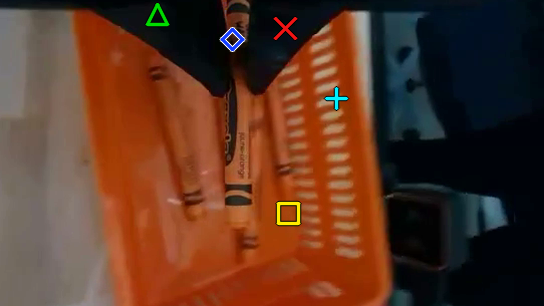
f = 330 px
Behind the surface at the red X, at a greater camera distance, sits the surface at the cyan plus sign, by 9.6 cm.
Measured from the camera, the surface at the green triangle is 5.7 cm away.
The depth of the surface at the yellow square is 19.0 cm.
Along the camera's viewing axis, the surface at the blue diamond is 9.9 cm out.
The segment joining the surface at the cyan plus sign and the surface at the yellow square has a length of 7.2 cm.
